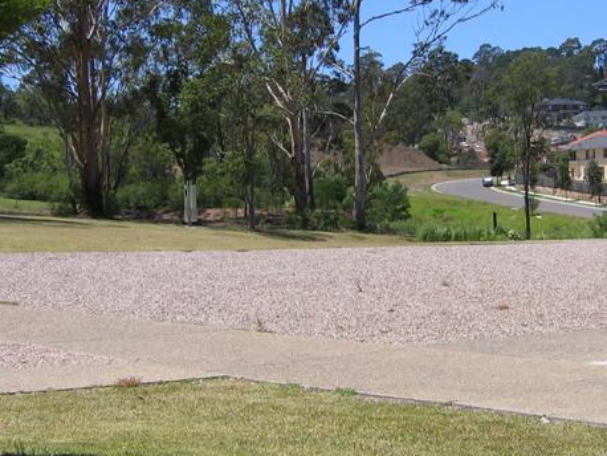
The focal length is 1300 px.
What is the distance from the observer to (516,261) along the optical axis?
27.4 meters

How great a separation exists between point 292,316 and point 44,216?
32.4 m

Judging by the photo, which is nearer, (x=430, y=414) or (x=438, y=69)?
(x=430, y=414)

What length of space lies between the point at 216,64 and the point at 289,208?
9.30 meters

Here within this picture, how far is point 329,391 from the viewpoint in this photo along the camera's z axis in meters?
10.4

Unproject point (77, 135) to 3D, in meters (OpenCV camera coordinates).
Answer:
(-9.64, -3.95, 55.81)

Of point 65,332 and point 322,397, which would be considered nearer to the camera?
point 322,397

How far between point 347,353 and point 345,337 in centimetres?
168

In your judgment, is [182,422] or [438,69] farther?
[438,69]

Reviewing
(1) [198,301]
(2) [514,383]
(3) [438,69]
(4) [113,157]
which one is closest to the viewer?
(2) [514,383]

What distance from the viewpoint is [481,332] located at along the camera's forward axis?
15021mm

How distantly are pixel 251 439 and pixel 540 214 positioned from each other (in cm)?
5662

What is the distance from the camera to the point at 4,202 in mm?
63137

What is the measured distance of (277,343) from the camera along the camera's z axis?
1370 cm

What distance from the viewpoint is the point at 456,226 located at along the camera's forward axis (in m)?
50.1

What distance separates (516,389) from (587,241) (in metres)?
25.5

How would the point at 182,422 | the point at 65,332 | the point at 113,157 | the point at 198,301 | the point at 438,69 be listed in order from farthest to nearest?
the point at 113,157
the point at 438,69
the point at 198,301
the point at 65,332
the point at 182,422

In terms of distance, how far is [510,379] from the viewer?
10.9 m

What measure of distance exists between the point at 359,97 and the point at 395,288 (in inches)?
1238

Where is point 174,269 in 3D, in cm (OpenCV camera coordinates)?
(-250, 80, 2536)

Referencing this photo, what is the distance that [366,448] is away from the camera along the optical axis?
794cm

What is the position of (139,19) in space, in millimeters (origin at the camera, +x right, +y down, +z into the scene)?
(-6847, -8741, 54329)

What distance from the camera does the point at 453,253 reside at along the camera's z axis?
31457mm
